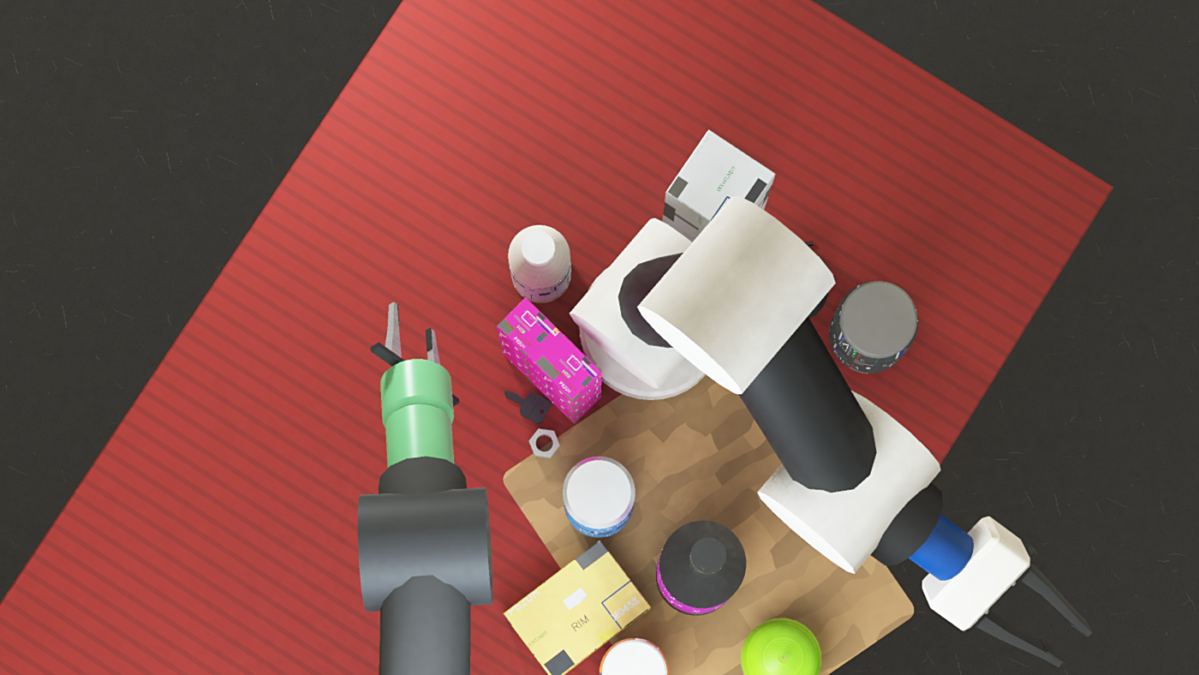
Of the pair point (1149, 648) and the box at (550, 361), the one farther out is point (1149, 648).
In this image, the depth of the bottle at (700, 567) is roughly 2.34 meters.
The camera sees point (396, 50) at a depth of 2.71 meters.
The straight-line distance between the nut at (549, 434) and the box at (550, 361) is 0.18 meters.
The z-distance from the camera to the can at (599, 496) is 2.52 meters.
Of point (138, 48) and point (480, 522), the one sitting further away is point (138, 48).
